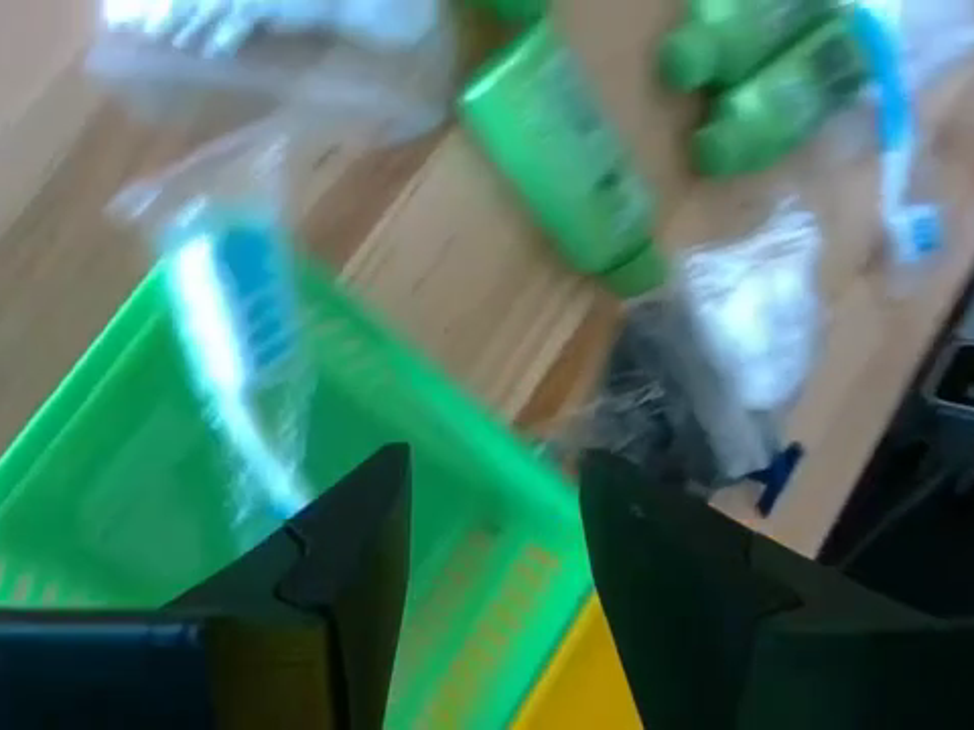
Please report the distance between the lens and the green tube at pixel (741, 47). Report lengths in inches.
9.6 in
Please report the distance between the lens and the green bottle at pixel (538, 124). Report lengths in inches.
8.1 in
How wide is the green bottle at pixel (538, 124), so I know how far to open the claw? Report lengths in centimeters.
3.6 cm
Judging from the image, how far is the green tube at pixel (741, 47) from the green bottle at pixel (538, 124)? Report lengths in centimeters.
10.0 cm
